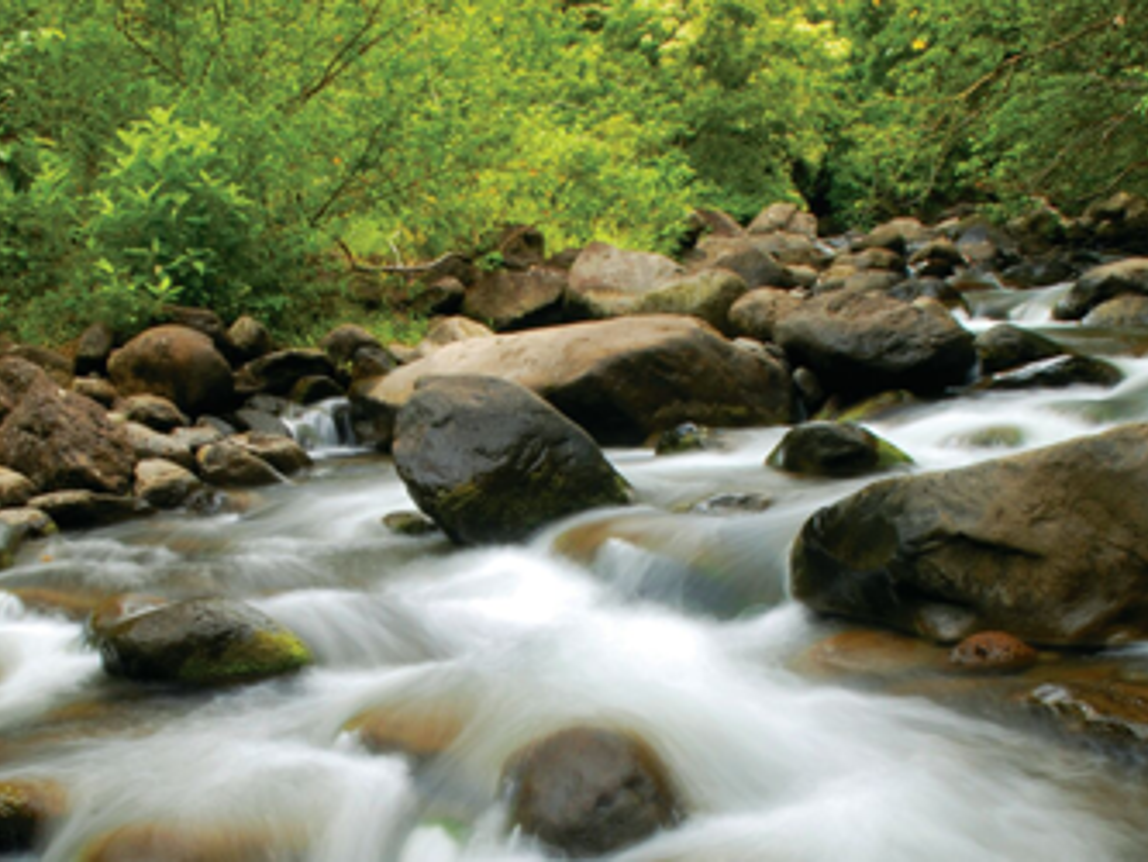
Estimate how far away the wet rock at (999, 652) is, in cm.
438.7
